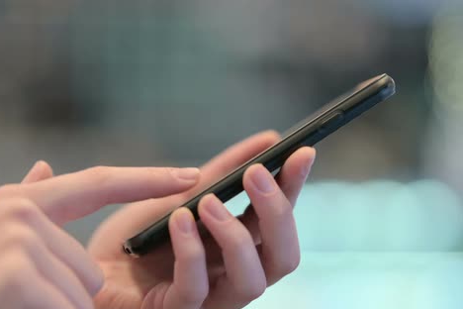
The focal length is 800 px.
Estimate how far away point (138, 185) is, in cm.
37.1
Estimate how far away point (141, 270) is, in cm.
42.8
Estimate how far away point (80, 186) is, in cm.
36.0
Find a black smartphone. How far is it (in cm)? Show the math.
Pixel: (278, 154)
Endpoints: (126, 251), (391, 78)
Apparent size = sqrt((391 - 126)**2 + (251 - 78)**2) = 316 px
Actual size ~ 14.3 cm
Depth = focal length * actual size / apparent size = 800 * 14.3 / 316 = 36.2 cm
